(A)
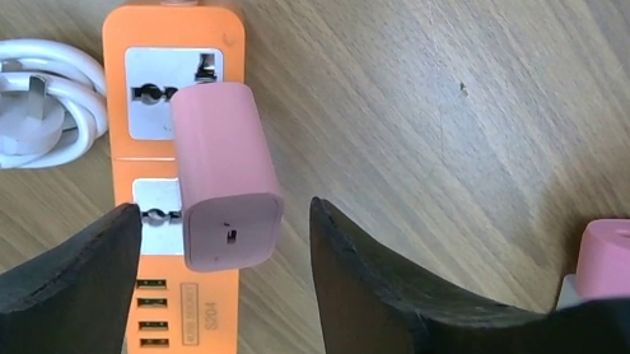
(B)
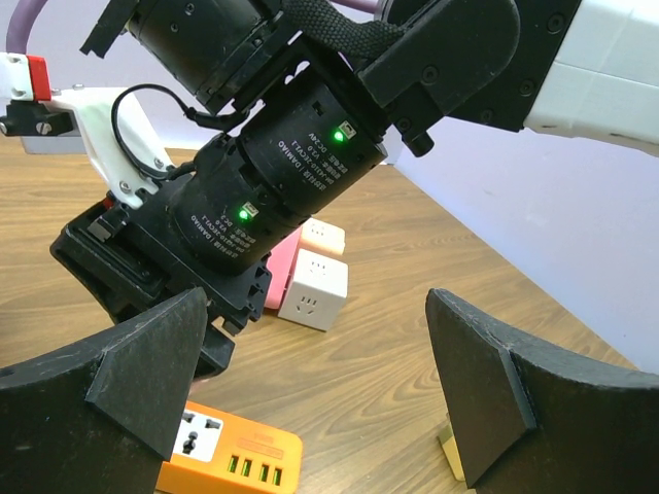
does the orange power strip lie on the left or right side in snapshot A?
Left

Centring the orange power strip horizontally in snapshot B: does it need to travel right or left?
Right

